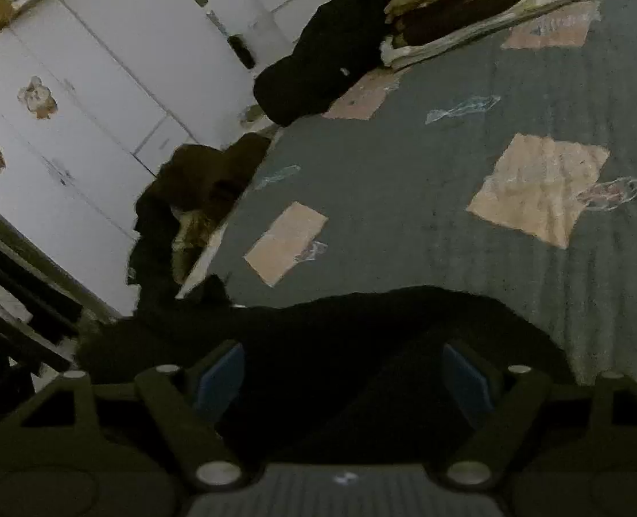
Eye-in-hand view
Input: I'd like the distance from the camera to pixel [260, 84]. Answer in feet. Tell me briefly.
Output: 4.7 feet, roughly.
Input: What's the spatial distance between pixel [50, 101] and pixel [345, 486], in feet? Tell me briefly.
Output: Straight line: 8.2 feet.
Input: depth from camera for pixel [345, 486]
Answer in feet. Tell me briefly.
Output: 0.2 feet or so.
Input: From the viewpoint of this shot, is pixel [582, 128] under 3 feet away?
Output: yes
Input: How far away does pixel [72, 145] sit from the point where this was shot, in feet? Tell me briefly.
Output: Estimated at 6.5 feet.
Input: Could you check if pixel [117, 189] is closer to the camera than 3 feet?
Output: no
